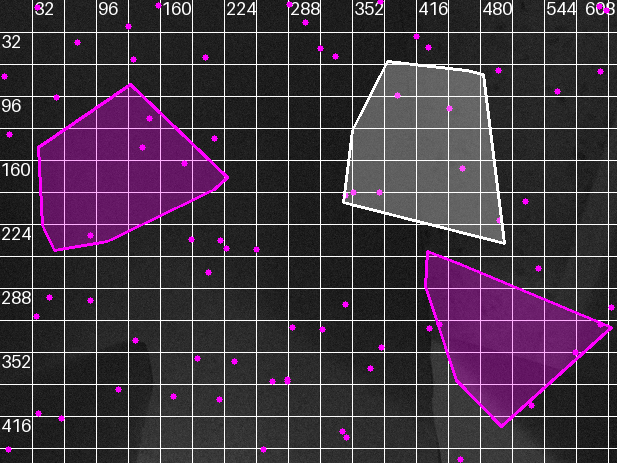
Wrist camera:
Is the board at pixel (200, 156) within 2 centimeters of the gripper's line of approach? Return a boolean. false
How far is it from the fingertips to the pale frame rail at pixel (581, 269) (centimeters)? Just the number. 8.8
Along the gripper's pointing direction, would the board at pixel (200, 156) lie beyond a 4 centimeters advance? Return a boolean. true
